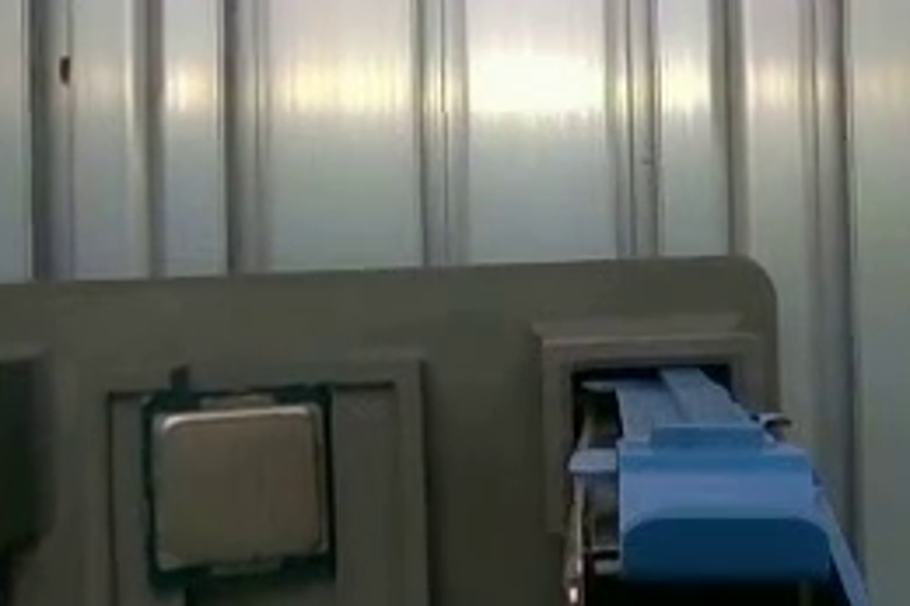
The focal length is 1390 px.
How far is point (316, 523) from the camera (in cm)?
27.0
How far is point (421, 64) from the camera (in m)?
0.29
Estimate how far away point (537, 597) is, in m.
0.28
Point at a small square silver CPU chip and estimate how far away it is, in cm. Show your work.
Location: (239, 495)
Edges: (153, 489), (324, 481)
Size in the image = sqrt((324 - 153)^2 + (489 - 481)^2) = 171 px
Actual size ≈ 3.2 cm
Distance from the camera = focal length * actual size / size in the image = 1390 * 3.2 / 171 = 26.0 cm
